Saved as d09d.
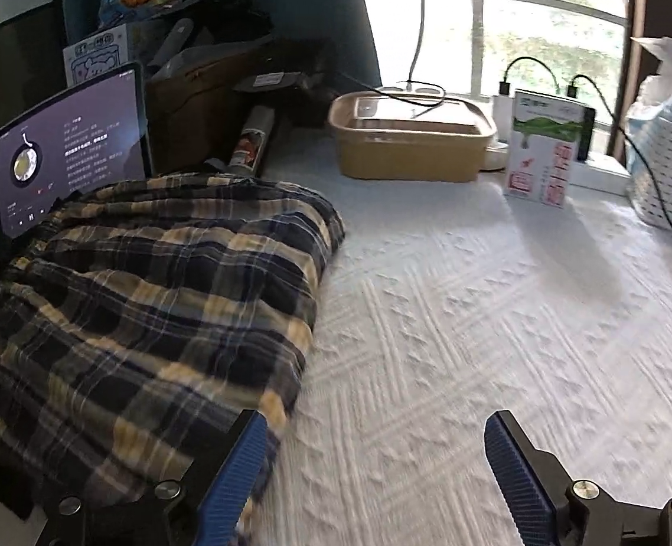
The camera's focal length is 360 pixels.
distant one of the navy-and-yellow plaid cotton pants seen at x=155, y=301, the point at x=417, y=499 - The navy-and-yellow plaid cotton pants seen at x=155, y=301
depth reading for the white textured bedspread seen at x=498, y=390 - 6 inches
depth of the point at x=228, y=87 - 15 inches
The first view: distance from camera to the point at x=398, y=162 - 13 inches
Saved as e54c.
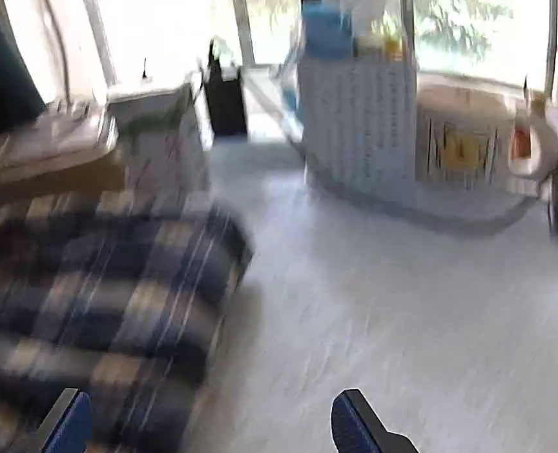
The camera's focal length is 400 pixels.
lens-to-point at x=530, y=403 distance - 6 inches
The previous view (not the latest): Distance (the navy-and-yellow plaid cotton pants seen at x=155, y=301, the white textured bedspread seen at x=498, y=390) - 7 inches
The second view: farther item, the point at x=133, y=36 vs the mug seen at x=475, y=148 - The point at x=133, y=36
